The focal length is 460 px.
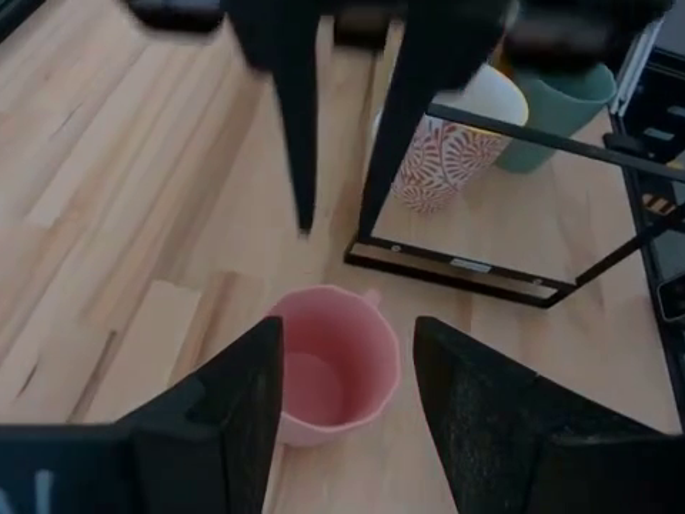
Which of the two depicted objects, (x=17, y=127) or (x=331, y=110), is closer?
(x=17, y=127)

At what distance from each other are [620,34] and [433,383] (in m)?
0.137

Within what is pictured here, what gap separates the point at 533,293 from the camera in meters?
0.445

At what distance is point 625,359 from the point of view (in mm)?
443

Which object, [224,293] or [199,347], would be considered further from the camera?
[224,293]

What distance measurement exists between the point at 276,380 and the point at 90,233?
0.347 metres

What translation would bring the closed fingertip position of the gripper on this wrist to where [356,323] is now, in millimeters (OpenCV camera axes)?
(5, 23, 190)

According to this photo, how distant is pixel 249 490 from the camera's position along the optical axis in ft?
0.235

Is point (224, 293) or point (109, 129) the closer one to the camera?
point (224, 293)

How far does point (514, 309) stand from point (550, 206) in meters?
0.109

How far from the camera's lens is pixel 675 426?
0.419 meters

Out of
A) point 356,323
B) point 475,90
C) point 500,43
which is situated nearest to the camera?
point 500,43

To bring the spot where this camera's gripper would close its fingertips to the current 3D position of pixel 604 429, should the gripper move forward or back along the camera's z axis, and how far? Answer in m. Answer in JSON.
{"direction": "back", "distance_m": 0.049}

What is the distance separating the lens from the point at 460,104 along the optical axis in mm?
365

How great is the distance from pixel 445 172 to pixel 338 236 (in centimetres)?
12.1

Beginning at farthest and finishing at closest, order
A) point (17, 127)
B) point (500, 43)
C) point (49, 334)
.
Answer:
point (17, 127)
point (49, 334)
point (500, 43)

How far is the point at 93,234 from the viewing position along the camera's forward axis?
1.226 ft

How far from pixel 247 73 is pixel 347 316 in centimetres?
35.2

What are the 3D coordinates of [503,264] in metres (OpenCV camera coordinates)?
(0.137, 0.007, 0.406)

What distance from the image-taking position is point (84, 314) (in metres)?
0.338

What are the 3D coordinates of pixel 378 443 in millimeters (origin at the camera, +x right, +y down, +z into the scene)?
(27, 139, 345)

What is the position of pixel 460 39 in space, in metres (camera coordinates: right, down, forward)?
(0.036, -0.067, 0.143)

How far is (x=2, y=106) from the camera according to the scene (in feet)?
1.373

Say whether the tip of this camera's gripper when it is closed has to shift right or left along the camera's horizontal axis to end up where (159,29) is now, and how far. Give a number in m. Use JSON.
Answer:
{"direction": "left", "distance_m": 0.078}

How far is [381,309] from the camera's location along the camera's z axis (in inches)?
16.00

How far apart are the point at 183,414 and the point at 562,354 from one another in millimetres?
434

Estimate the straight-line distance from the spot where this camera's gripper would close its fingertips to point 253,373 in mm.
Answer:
40
